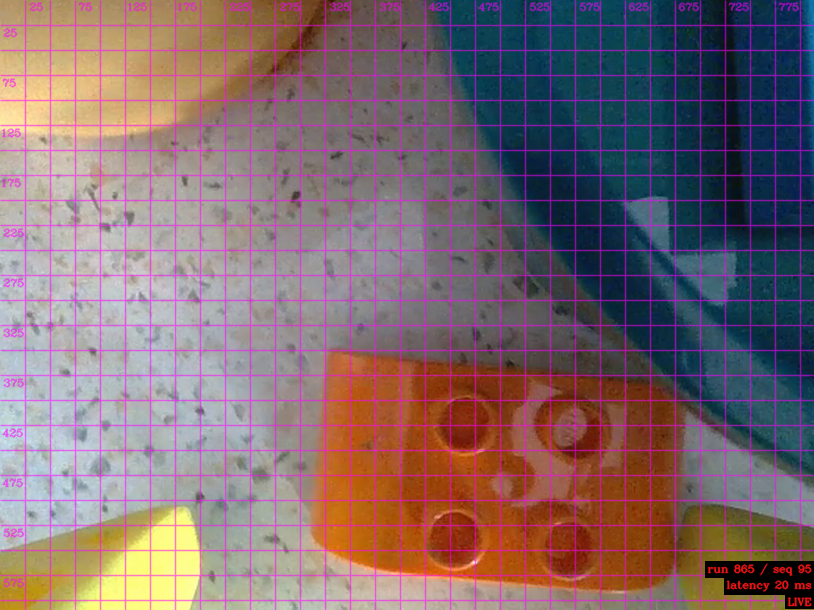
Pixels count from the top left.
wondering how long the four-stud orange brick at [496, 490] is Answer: 59 millimetres
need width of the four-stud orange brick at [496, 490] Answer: 30 millimetres
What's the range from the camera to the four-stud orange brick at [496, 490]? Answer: 84 millimetres
